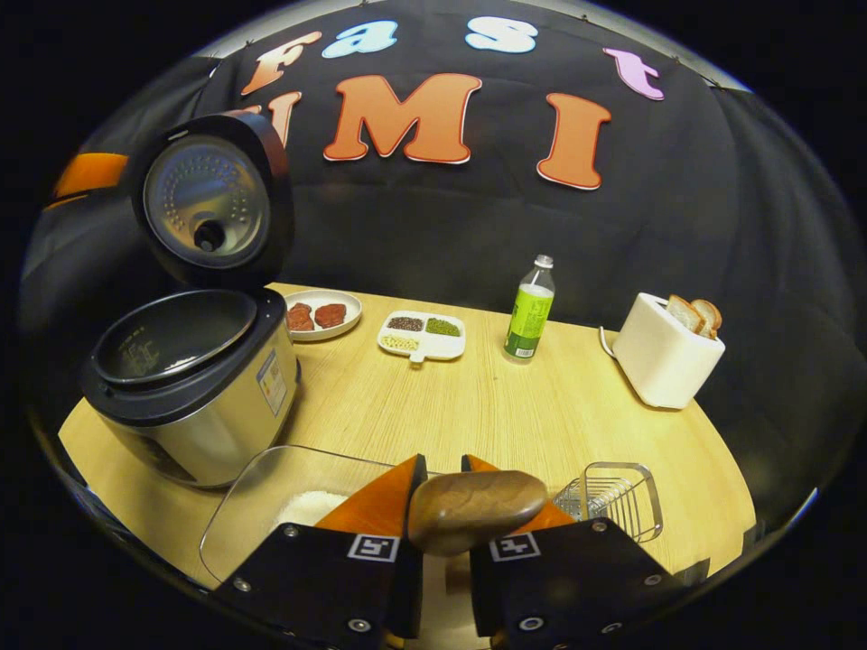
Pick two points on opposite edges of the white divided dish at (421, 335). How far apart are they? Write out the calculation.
Physical size ≈ 16.6 cm
Edge pixels: (378, 332), (464, 343)
Size in the image = sqrt((464 - 378)^2 + (343 - 332)^2) = 87 px
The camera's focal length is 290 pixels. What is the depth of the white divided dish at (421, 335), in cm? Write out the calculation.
Distance = focal length * physical size / size in the image = 290 * 16.6 / 87 = 55.3 cm
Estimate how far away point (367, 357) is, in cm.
48.1
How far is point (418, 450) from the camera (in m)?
0.309
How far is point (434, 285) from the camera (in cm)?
72.5
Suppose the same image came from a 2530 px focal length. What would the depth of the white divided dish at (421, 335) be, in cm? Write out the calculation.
Distance = focal length * physical size / size in the image = 2530 * 16.6 / 87 = 482.7 cm
